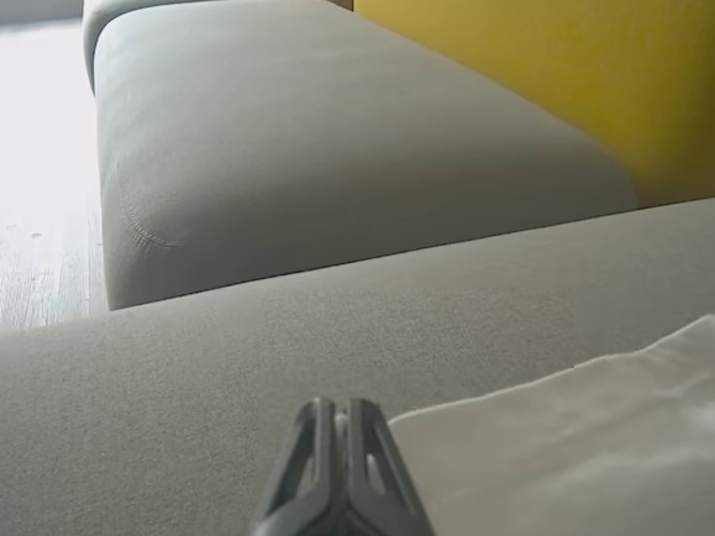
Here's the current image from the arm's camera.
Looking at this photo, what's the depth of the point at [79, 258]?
120.3 centimetres.
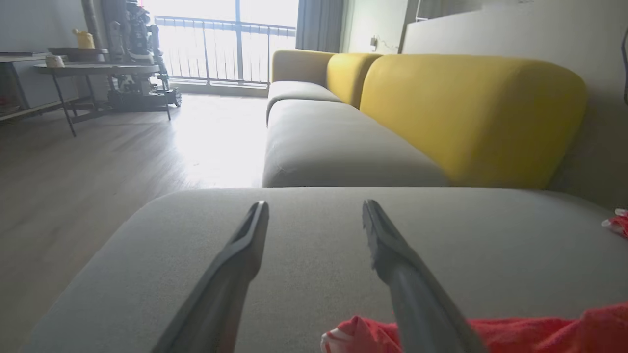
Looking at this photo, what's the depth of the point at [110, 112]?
217.7 centimetres.
